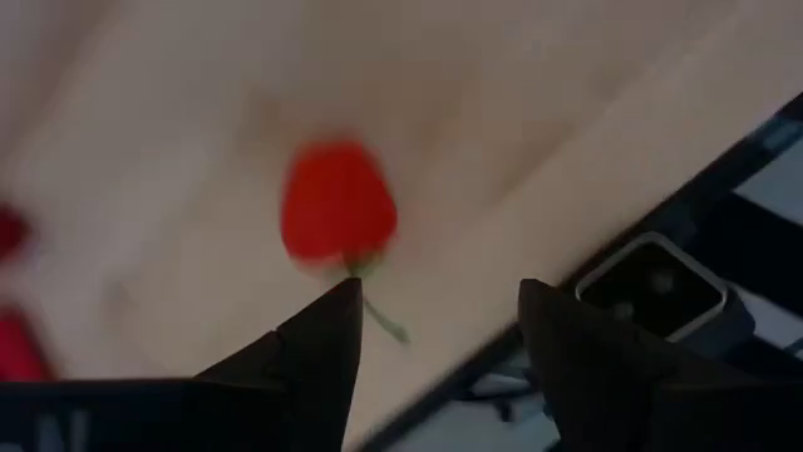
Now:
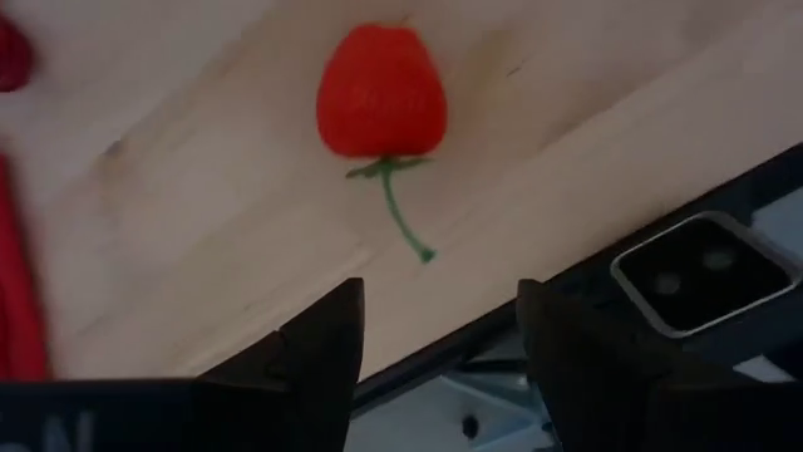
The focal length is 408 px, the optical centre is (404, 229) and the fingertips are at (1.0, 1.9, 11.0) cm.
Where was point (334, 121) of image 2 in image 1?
[297, 233]
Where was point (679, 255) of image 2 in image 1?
[630, 280]
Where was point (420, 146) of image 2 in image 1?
[378, 237]
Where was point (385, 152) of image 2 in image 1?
[346, 250]
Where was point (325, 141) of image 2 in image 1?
[291, 253]
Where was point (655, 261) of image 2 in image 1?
[610, 289]
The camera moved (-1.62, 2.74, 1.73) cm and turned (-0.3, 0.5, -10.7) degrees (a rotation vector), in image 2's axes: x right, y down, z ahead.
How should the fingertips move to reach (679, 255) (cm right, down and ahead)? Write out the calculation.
Same point in image 1: (630, 280)
Lens distortion: small
With the camera's turn undone = (630, 280) rotated by (0.3, -0.5, 10.7) degrees = (612, 318)
Parallax in x = 612 - 679 = -67 px
Pixels from centre = 612 - 404 = 208 px
Depth = (focal length * move right - pixels from centre * move ahead) / parallax = (408 * (-1.62) - 208 * 1.73) / (-67) = (-660.96 - 359.84) / (-67) = -1020.8 / (-67) = 15.2 cm
Right of the camera ≈ 10.4 cm
Down from the camera ≈ 1.0 cm
From the fingertips = (right, down, depth) - fingertips = (10.4, 1.0, 15.2) - (1.0, 1.9, 11.0) = (9.4, -0.9, 4.2) cm
Would the fingertips close on that exact spot? no
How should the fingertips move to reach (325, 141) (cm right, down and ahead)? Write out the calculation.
Same point in image 1: (291, 253)
Lens distortion: small
With the camera's turn undone = (291, 253) rotated by (0.3, -0.5, 10.7) degrees = (285, 229)
Parallax in y = 229 - 141 = 88 px
Pixels from centre = 229 - 229 = 0 px
Depth = (focal length * move down - pixels from centre * move ahead) / parallax = (408 * 2.74 - 0 * 1.73) / 88 = (1117.92 - 0) / 88 = 1117.92 / 88 = 12.7 cm
Right of the camera = (x - centre x) * depth / focal length = (325 - 404) * 12.7 / 408 = -2.5 cm
Down from the camera = (y - centre y) * depth / focal length = (141 - 229) * 12.7 / 408 = -2.7 cm
From the fingertips = (right, down, depth) - fingertips = (-2.5, -2.7, 12.7) - (1.0, 1.9, 11.0) = (-3.5, -4.6, 1.7) cm
Would the fingertips close on that exact spot? no
